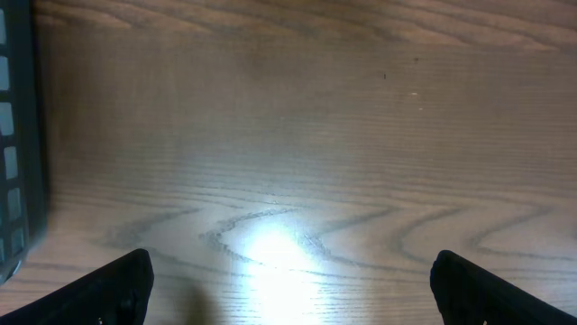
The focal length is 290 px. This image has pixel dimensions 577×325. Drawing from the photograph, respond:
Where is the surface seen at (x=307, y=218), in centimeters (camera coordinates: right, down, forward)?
(1.8, 6.1, 32.8)

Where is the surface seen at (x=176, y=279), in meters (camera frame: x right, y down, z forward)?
(-0.130, 0.131, 0.329)

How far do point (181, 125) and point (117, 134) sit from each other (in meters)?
0.066

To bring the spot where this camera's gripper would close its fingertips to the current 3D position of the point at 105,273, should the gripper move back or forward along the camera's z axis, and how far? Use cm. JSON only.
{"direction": "back", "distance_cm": 2.0}

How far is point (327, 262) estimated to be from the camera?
33.8 centimetres

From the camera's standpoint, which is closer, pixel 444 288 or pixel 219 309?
pixel 444 288

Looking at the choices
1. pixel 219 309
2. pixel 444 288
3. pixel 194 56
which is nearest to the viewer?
pixel 444 288

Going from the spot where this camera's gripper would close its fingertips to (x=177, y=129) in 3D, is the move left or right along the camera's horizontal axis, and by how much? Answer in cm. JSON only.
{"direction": "left", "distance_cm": 11.8}

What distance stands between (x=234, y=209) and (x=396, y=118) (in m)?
0.202

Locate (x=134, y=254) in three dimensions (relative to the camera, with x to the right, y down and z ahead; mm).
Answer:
(-48, 28, 88)

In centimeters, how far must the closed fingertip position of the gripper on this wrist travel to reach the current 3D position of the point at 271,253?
24.7

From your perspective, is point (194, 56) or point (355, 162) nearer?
point (194, 56)

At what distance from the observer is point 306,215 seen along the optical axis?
0.328 metres

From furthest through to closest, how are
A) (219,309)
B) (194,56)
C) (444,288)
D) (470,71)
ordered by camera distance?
(219,309) > (470,71) > (194,56) > (444,288)

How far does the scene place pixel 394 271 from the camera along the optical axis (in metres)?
0.346

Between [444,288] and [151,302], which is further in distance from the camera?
[151,302]

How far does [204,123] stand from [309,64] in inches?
4.92

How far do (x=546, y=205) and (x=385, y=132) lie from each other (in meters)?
0.222

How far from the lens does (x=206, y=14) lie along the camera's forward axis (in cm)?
28.7

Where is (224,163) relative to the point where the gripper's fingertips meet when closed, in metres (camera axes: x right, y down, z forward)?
(-0.070, -0.033, 0.217)

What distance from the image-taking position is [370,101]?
0.312 metres

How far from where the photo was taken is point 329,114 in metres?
0.311

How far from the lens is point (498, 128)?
1.073ft

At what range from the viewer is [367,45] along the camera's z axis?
0.303 meters

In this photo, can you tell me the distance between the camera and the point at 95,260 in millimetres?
319

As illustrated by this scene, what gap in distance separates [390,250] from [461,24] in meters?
0.258

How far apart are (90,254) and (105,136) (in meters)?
0.131
